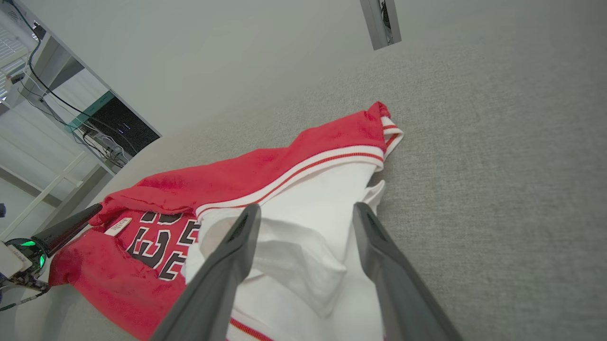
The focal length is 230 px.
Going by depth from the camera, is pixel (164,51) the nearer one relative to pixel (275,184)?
no
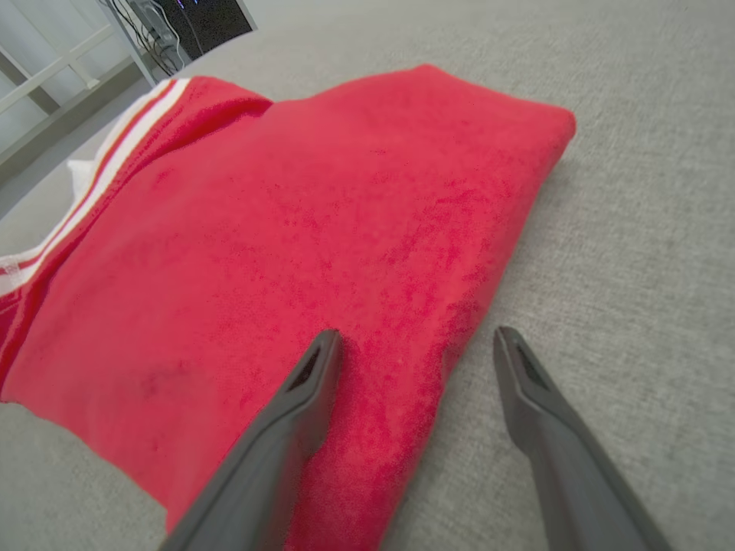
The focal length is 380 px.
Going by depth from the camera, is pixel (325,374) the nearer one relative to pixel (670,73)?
yes
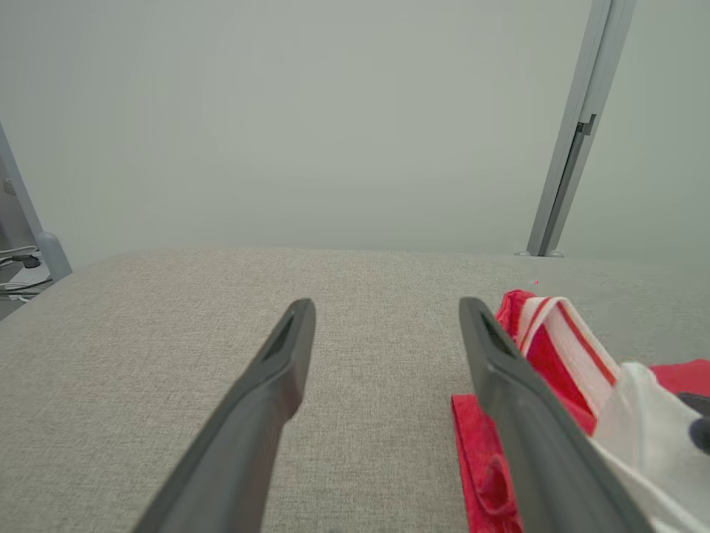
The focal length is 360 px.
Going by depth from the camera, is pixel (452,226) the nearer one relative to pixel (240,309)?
no
